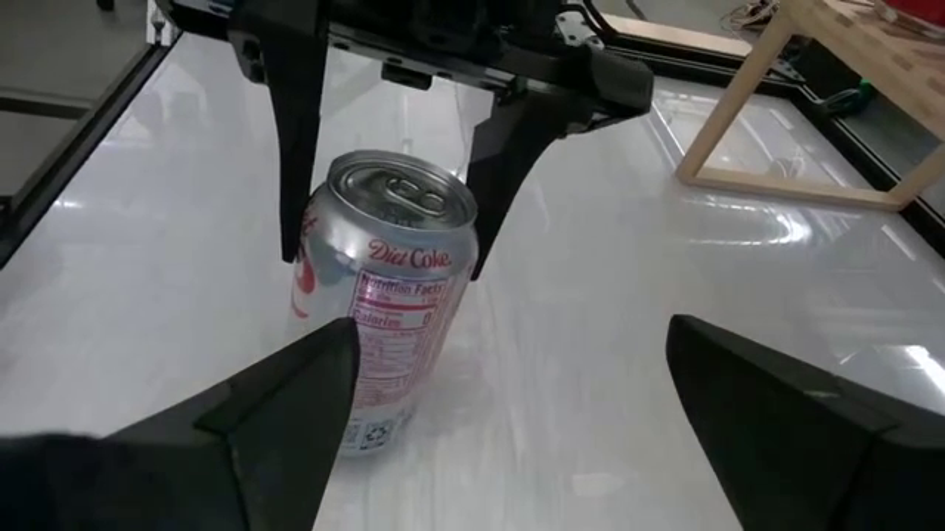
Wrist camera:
Question: how should u move the fingers to reach the canned beverage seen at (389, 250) (side, height, depth)
Measure in centimeters. Round it. Count left and down and forward as positive.
Answer: [4, -1, 5]

